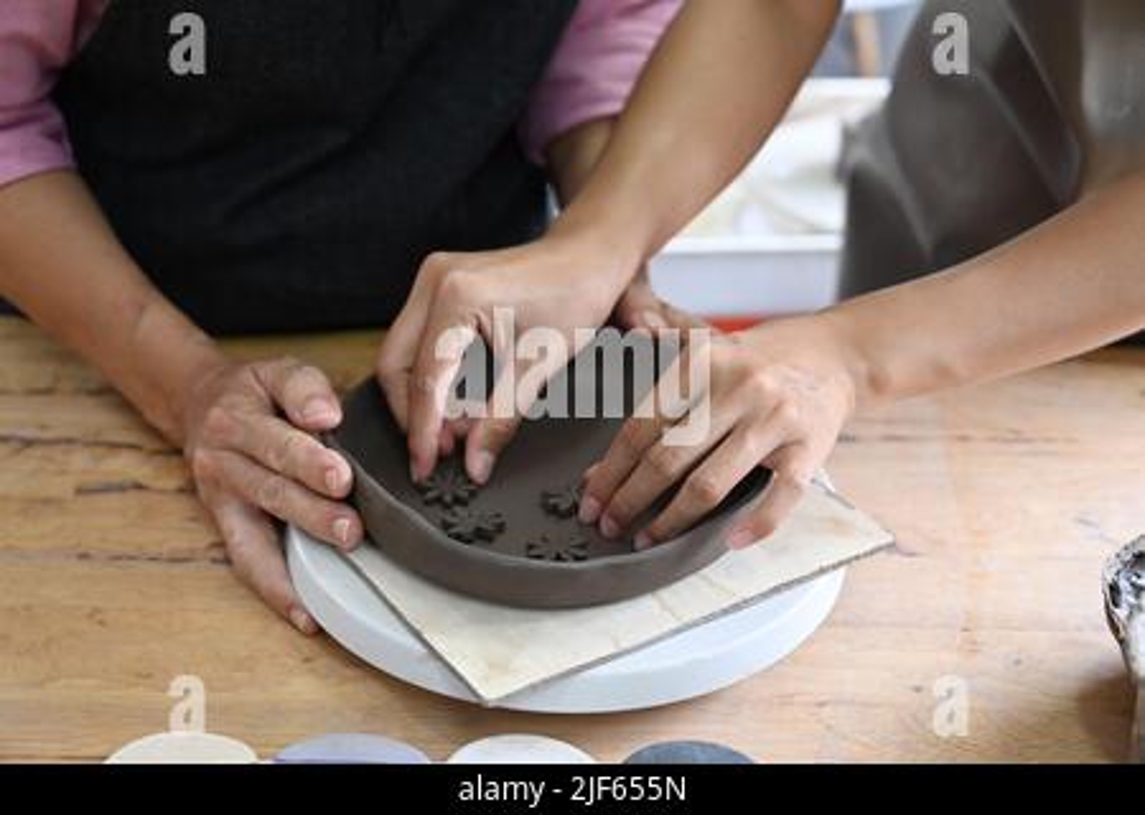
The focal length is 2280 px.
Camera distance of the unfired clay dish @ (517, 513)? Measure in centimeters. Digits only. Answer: 129.2
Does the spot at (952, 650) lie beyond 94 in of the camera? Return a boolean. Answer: False
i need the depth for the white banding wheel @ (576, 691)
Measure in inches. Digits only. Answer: 46.6
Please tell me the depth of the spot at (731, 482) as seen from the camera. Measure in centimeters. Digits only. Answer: 123.1
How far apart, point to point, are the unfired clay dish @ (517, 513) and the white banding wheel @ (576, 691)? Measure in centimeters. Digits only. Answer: 14.3
